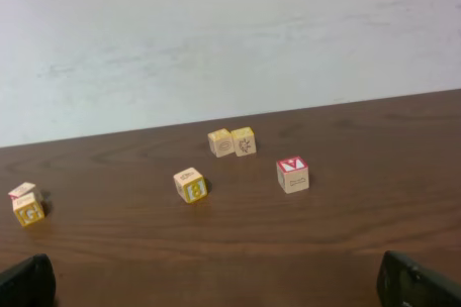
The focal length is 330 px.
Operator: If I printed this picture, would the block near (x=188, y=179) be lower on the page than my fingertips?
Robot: No.
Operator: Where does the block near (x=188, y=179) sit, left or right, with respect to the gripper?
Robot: Left.
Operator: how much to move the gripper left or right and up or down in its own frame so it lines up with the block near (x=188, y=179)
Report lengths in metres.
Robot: Left by 0.028 m, down by 0.119 m.
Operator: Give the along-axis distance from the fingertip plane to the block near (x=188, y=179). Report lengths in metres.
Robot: Around 0.291 m.
